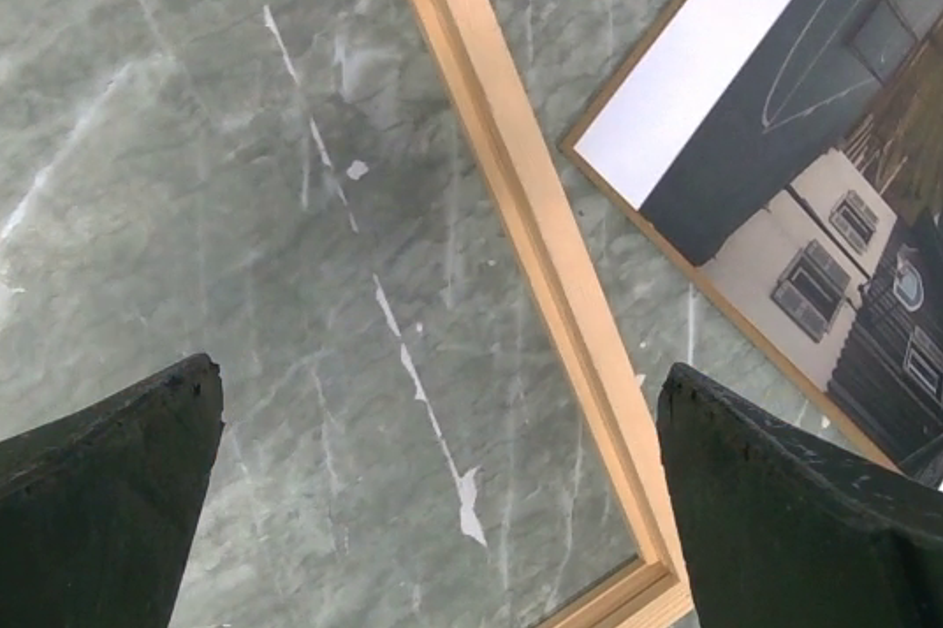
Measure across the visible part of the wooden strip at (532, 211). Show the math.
Real span ≈ 2.5 cm
Edges: (505, 223), (565, 199)
Apparent span = sqrt((565 - 505)^2 + (223 - 199)^2) = 65 px
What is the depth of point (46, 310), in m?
0.237
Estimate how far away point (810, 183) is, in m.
0.331
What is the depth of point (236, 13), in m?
0.248
